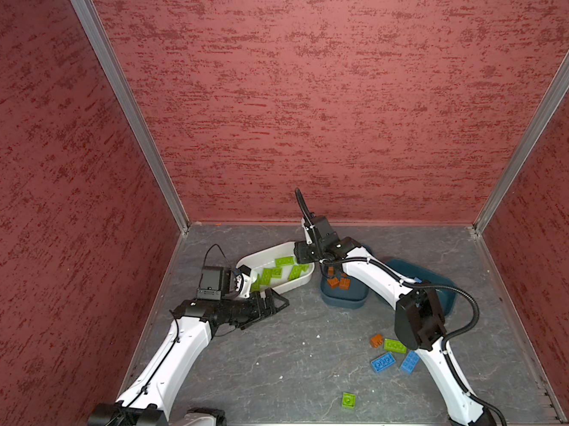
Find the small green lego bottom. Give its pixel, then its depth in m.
(349, 400), 0.834 m
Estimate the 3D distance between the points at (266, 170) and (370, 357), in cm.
70.7
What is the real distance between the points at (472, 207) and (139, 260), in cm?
122.7
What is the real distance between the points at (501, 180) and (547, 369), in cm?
63.8
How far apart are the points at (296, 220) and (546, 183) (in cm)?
85.8
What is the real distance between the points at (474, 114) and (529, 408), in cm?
84.5
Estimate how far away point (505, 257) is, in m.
1.13
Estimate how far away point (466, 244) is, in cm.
120.5
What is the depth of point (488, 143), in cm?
101.5
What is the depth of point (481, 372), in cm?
87.9
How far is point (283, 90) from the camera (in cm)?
87.3
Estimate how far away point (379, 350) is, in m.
0.91
